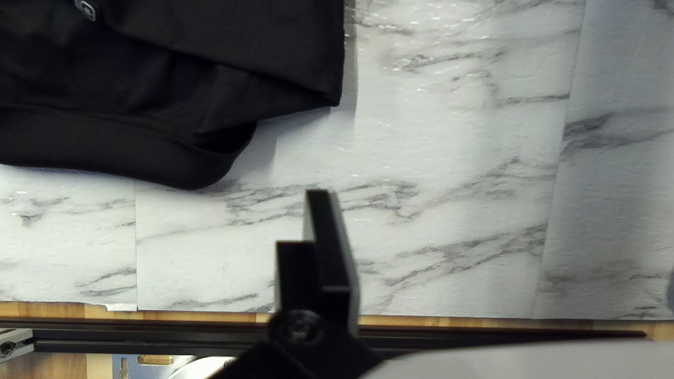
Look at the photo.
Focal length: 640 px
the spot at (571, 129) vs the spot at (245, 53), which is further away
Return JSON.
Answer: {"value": "spot at (571, 129)"}
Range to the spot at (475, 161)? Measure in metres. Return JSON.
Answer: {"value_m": 0.475}
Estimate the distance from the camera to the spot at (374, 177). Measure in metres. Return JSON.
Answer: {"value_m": 0.466}
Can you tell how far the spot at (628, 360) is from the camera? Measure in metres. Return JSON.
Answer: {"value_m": 0.080}
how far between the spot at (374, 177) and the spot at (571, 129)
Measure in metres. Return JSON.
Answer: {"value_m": 0.143}
